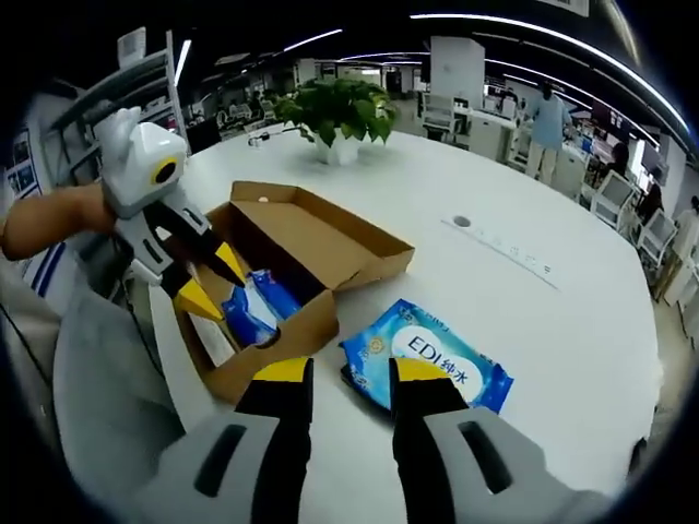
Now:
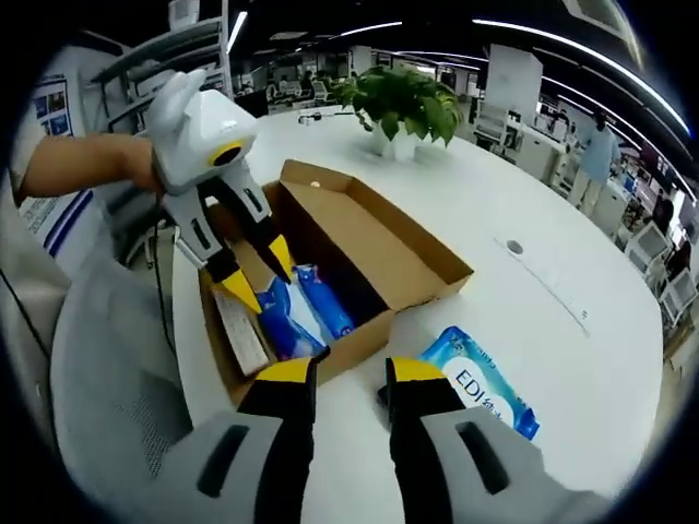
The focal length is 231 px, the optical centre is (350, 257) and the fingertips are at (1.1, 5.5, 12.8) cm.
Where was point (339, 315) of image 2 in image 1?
[292, 306]
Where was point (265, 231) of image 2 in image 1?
[211, 244]
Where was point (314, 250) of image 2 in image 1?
[266, 257]
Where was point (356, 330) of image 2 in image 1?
[300, 310]
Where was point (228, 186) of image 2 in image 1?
[169, 208]
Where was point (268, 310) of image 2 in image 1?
[230, 312]
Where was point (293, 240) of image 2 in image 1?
[247, 252]
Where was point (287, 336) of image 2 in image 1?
[249, 330]
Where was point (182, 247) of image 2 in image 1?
[138, 265]
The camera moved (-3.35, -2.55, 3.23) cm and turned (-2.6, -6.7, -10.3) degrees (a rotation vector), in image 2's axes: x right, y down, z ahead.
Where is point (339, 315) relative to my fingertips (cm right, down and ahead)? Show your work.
In image 1: (292, 306)
Lens distortion: small
Corrected for the turn = (292, 306) rotated by (2.6, 6.7, 10.3) degrees = (314, 286)
Shift in y = 286 − 315 = -29 px
Pixels from centre = 286 − 257 = 29 px
Depth = (focal length × move down − pixels from centre × move ahead) / shift = (231 × (-2.55) − 29 × 3.23) / (-29) = (-589.05 − 93.67) / (-29) = -682.72 / (-29) = 23.5 cm
Right of the camera ≈ -1.1 cm
Down from the camera ≈ 6.1 cm
Offset = (right, down, depth) − fingertips = (-1.1, 6.1, 23.5) − (1.1, 5.5, 12.8) = (-2.2, 0.6, 10.7) cm
Would the fingertips close on that exact spot? no
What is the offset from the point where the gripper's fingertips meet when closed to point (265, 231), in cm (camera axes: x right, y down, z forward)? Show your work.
In image 1: (211, 244)
Lens distortion: too large to triangulate
Depth by eye ≈ 20.1 cm
Right of the camera ≈ -7.8 cm
Down from the camera ≈ -2.4 cm
Offset = (right, down, depth) − fingertips = (-7.8, -2.4, 20.1) − (1.1, 5.5, 12.8) = (-8.9, -7.9, 7.3) cm
Would the fingertips close on that exact spot? no
